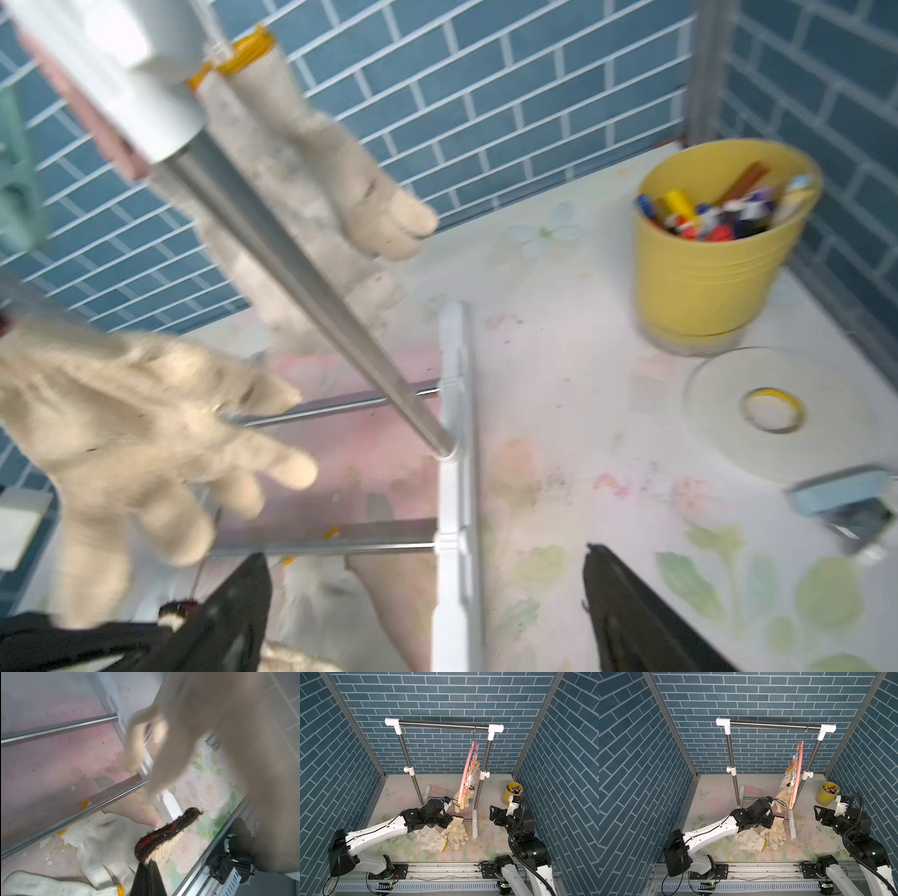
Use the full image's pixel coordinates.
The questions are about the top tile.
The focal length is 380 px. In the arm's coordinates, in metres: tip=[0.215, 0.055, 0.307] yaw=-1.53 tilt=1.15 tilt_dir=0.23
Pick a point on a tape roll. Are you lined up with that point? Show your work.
Tape roll: pixel (771, 410)
Going straight down, the gripper lands at: (557, 629)
Gap right in the image ≈ 0.213 m
Gap up in the image ≈ 0.147 m
Image right, in the arm's axes = (cos(yaw), sin(yaw)) = (cos(-1.53), sin(-1.53)) = (0.041, -0.999)
Image up, in the arm's axes = (-sin(yaw), cos(yaw)) = (0.999, 0.041)
Move = gap right * image right + gap up * image up = 0.213 * (0.041, -0.999) + 0.147 * (0.999, 0.041) = (0.156, -0.207) m
Goal = tip + move = (0.215, 0.055) + (0.156, -0.207) = (0.371, -0.152) m
Distance to move = sqrt(0.156^2 + (-0.207)^2) = 0.259 m
Lined up (within 0.02 m)? 0.259 >= 0.02, so no
